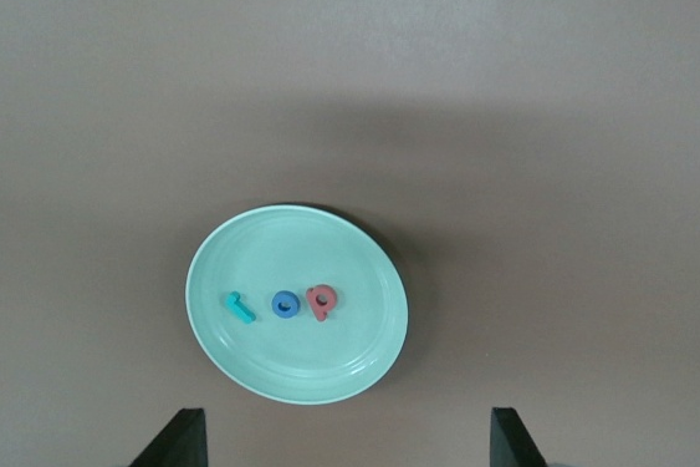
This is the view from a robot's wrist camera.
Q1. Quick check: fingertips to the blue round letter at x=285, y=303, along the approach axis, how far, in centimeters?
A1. Looks like 28 centimeters.

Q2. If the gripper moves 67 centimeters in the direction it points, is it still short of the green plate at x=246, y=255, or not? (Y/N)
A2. N.

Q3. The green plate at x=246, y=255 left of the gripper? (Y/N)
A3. Y.

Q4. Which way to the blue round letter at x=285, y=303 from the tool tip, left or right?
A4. For the blue round letter at x=285, y=303, it's left.

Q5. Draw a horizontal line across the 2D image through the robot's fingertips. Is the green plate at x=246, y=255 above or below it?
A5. The green plate at x=246, y=255 appears above the robot's fingertips in the 2D image.

